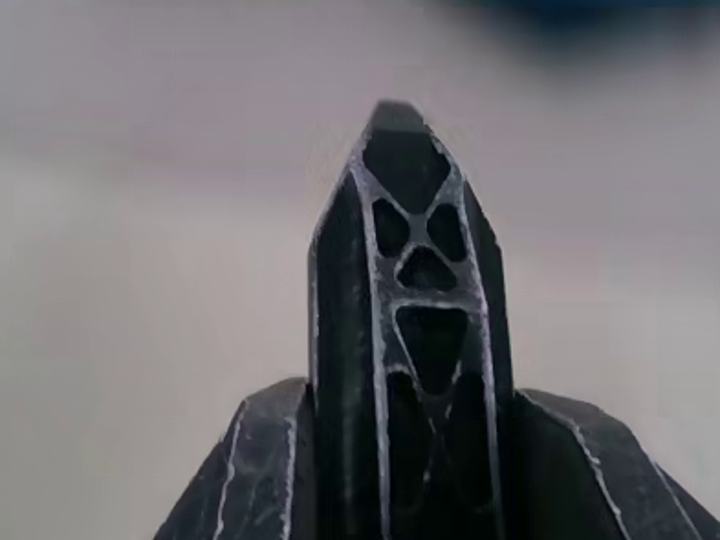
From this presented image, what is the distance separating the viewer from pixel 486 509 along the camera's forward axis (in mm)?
79

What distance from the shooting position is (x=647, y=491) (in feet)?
0.212

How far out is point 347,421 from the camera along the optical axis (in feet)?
0.263

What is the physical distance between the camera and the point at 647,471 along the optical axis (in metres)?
0.067

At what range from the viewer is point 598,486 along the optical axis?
0.214 feet

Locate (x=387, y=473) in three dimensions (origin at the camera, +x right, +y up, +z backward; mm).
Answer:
(3, -22, -78)

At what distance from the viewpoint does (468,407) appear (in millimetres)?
82

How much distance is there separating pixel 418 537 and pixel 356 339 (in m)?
0.023

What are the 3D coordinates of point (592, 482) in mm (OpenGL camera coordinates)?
(22, -20, -66)

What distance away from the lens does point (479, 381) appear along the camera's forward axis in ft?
0.273

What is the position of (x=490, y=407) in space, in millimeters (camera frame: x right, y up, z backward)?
(15, -16, -82)

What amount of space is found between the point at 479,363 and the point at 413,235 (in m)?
0.018

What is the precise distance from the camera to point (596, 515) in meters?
0.065

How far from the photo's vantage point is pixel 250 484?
66 millimetres
